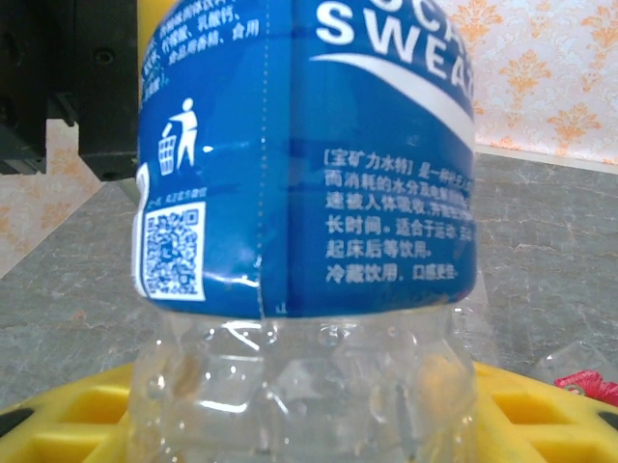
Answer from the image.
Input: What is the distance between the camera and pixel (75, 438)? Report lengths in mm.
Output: about 57 mm
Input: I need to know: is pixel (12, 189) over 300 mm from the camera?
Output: yes
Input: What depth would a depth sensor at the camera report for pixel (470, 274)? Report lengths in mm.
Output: about 73 mm
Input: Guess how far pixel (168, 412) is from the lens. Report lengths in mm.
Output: about 62 mm
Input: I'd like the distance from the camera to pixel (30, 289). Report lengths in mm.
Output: about 506 mm
